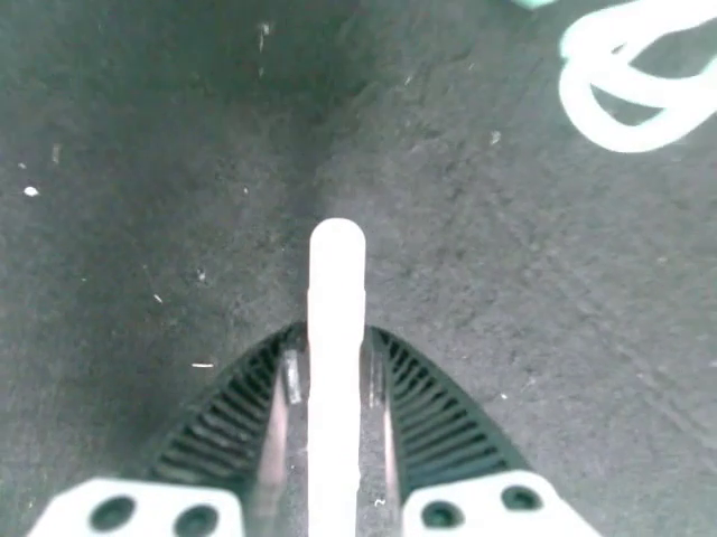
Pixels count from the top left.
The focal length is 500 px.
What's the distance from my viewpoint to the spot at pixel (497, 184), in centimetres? 20.6 cm.
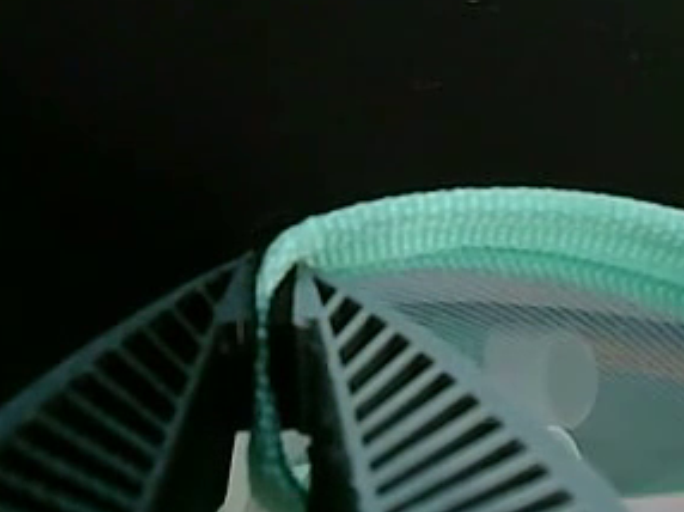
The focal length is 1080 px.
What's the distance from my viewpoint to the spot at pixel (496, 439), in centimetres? 10.1 cm.
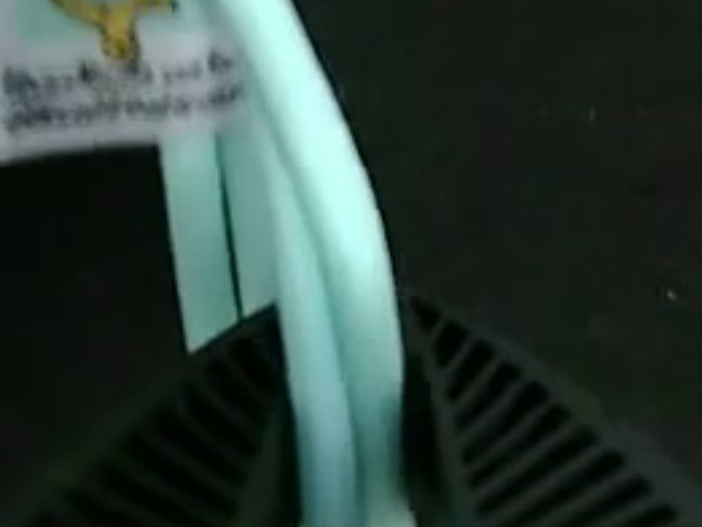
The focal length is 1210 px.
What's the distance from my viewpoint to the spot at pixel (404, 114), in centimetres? 25.1 cm.
